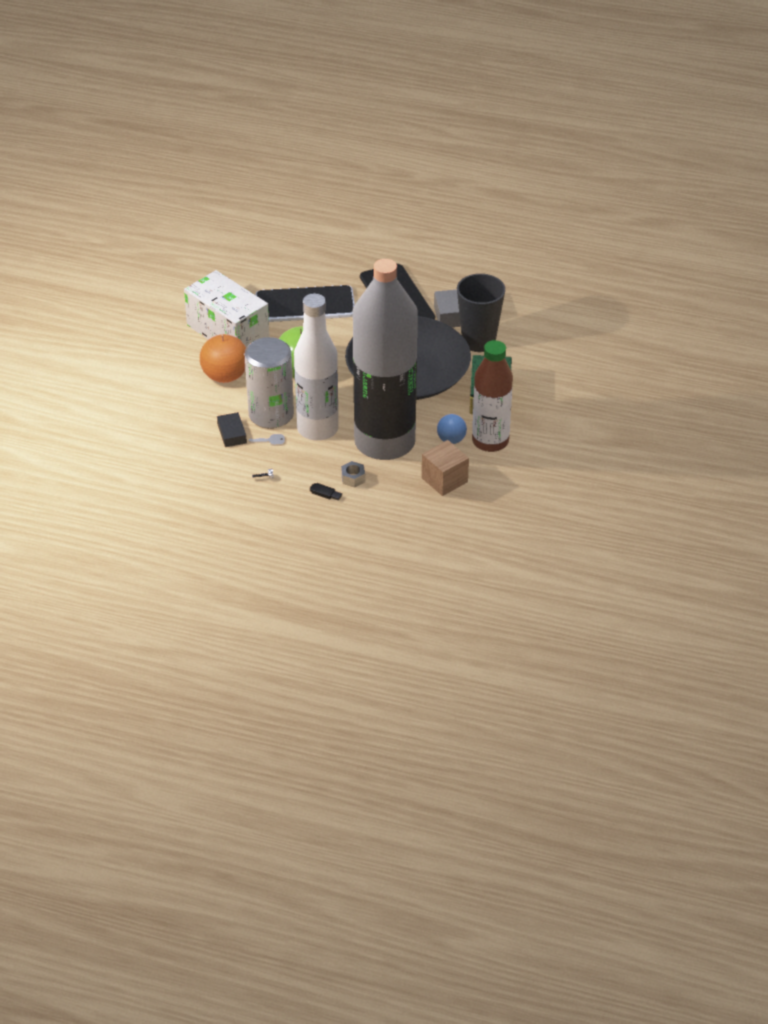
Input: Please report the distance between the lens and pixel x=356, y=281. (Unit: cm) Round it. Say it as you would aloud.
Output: Three hundred fourteen centimetres
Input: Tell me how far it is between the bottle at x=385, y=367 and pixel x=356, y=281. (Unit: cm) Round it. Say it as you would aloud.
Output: Forty-four centimetres
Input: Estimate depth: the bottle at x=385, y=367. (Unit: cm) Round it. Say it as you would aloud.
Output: Two hundred seventy-three centimetres
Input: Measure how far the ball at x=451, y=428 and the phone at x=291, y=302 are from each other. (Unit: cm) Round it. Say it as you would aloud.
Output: Forty centimetres
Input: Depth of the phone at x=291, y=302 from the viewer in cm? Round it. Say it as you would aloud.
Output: Three hundred nine centimetres
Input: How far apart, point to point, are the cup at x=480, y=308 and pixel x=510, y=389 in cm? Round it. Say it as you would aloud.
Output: Twenty centimetres
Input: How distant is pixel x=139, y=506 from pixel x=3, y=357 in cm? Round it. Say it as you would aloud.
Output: Thirty-nine centimetres
